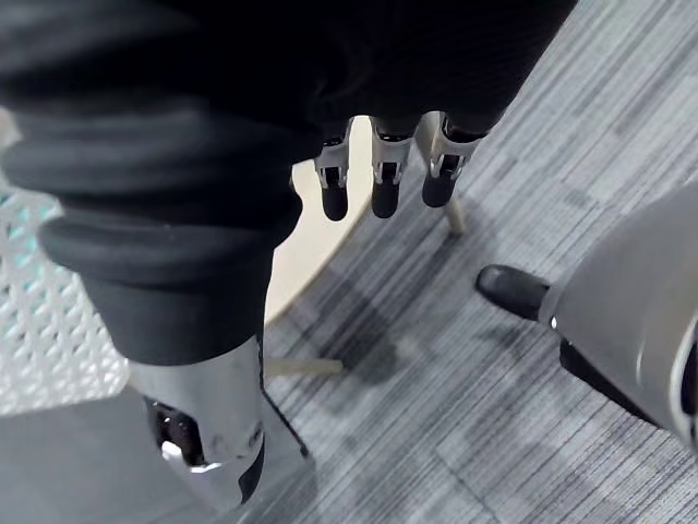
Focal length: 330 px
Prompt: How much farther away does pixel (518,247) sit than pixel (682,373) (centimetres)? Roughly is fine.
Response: 42 cm

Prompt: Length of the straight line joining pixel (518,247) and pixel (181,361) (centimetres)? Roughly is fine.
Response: 62 cm

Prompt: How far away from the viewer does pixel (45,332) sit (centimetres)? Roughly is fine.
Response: 19 cm

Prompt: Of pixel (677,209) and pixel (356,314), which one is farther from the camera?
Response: pixel (356,314)

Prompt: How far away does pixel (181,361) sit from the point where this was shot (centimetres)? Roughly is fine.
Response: 6 cm

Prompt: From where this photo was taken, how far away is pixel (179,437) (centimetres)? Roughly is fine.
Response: 7 cm

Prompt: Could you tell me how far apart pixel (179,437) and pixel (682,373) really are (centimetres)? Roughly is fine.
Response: 21 cm

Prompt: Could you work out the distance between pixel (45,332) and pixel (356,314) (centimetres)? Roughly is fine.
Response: 51 cm

